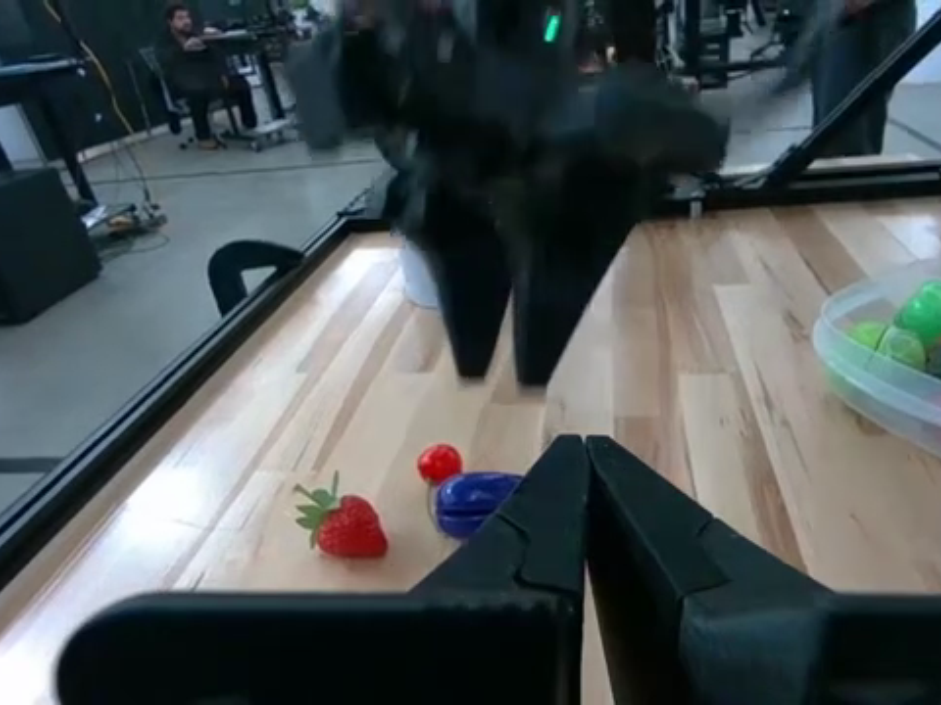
Input: Could you check whether the gripper is right or left of the strawberry at [338, 517] in this image?
Output: Right
Input: Would 0.33 meters of travel straight ahead put the fingertips short of the strawberry at [338, 517]?
Output: No
Input: Gripper should avoid the strawberry at [338, 517]. Up or down in the image?
Output: Up
